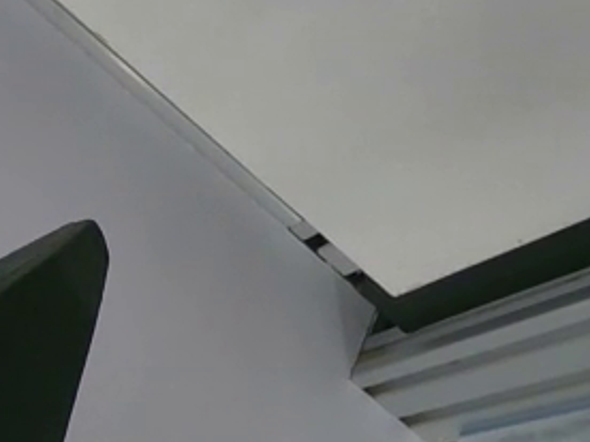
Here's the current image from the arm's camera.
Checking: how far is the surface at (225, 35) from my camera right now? About 12.9 inches.
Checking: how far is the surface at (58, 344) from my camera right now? About 5.3 inches.
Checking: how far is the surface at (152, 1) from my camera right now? About 13.0 inches.
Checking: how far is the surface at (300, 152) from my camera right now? About 14.2 inches.
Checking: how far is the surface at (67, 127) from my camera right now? About 16.7 inches.
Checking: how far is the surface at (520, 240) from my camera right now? About 13.7 inches.
